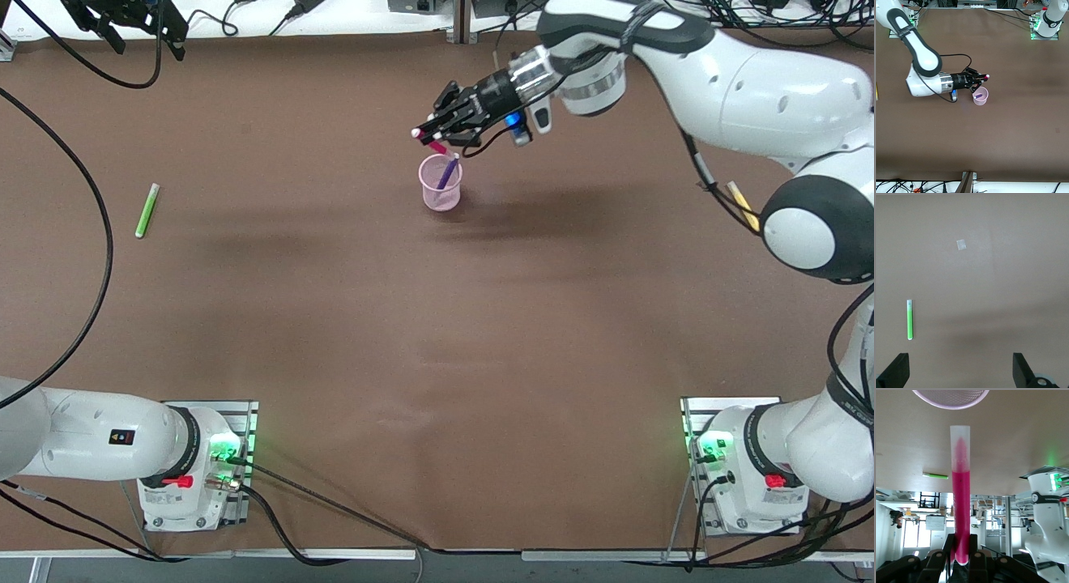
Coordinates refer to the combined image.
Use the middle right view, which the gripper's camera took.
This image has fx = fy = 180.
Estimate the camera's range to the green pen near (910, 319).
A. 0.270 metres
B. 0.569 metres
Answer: B
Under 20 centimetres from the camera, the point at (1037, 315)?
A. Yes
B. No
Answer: B
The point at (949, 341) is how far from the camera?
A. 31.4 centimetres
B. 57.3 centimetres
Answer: B
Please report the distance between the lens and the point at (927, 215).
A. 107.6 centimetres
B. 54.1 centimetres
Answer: B
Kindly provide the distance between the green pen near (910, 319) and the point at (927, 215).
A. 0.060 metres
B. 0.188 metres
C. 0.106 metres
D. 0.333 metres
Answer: D
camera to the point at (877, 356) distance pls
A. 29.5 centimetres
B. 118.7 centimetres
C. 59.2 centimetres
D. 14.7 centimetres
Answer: C
